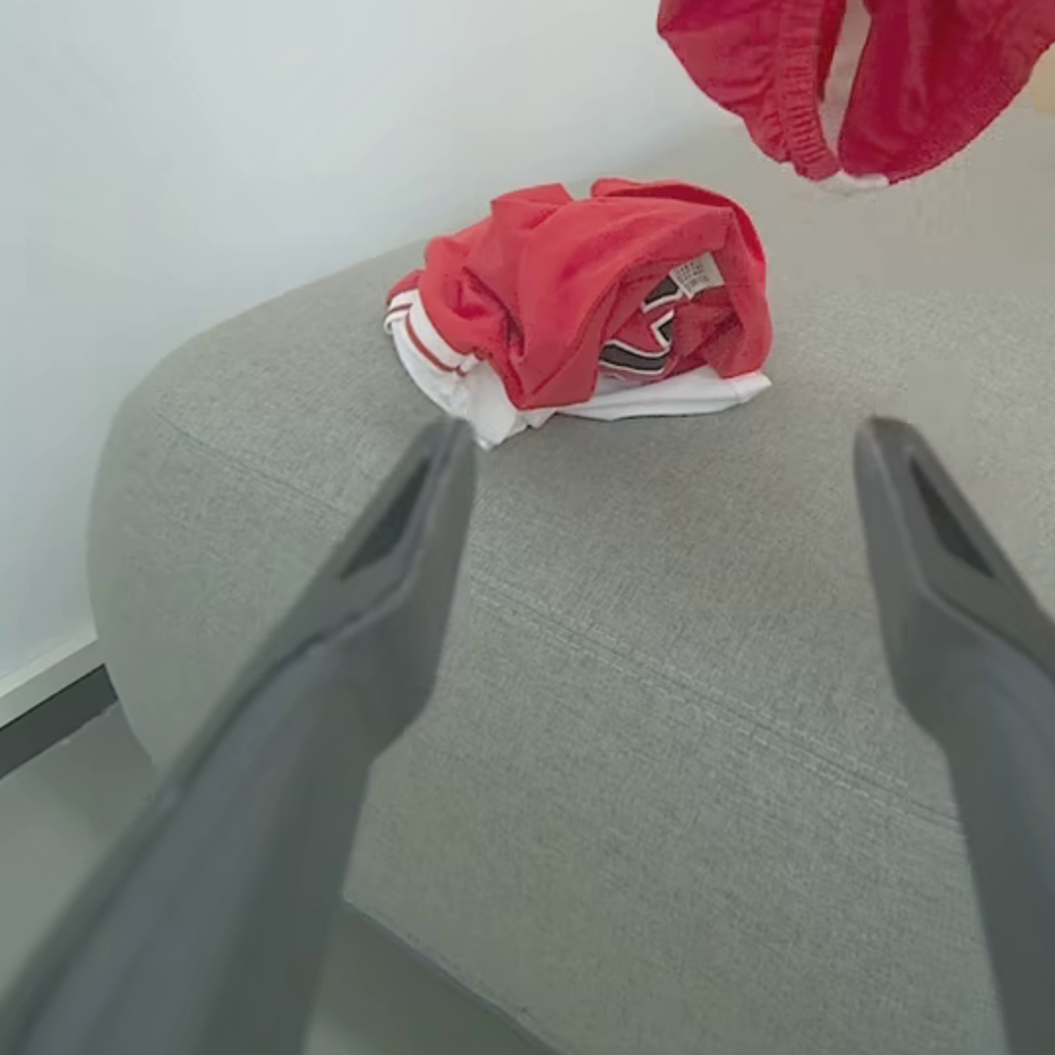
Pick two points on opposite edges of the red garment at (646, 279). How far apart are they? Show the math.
True size: about 14.9 cm
Endpoints: (428, 317), (764, 259)
Size in pixels = sqrt((764 - 428)^2 + (317 - 259)^2) = 341 px
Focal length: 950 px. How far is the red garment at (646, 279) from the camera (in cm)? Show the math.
Distance from the camera = focal length * true size / size in pixels = 950 * 14.9 / 341 = 41.5 cm
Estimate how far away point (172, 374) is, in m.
0.490
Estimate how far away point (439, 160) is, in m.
0.827
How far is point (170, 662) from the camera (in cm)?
48.2
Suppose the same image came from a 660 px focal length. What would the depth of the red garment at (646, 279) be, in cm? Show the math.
Distance from the camera = focal length * true size / size in pixels = 660 * 14.9 / 341 = 28.8 cm
